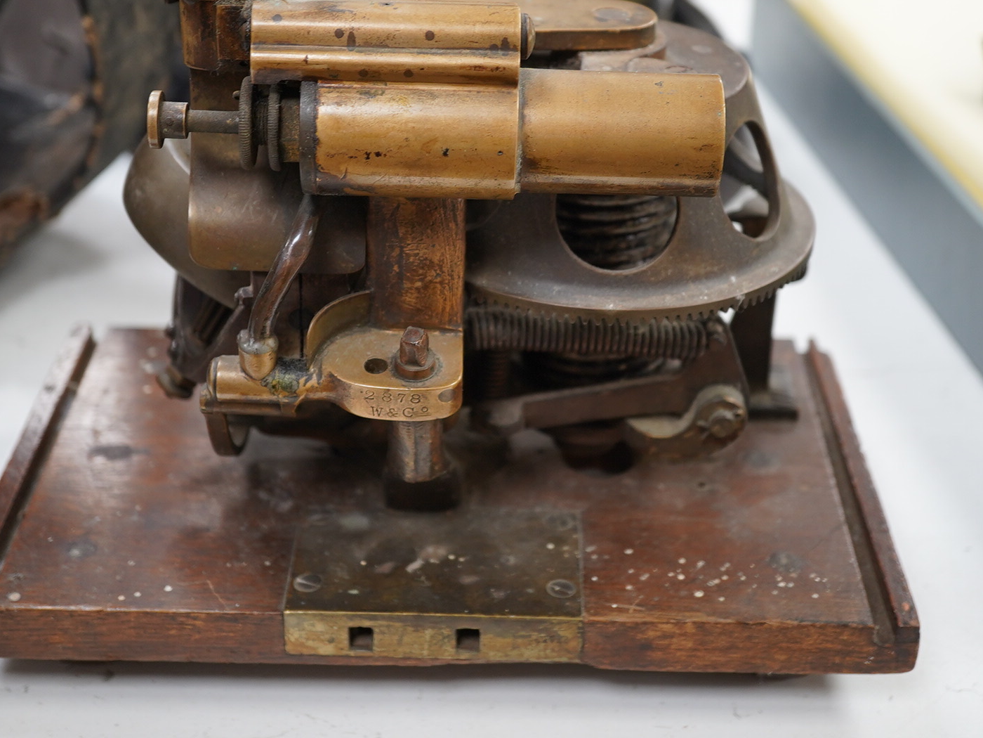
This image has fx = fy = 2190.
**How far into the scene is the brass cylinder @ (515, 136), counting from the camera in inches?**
21.1 in

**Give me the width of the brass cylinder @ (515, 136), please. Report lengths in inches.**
1.2 in

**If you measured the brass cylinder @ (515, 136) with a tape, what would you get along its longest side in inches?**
4.1 in

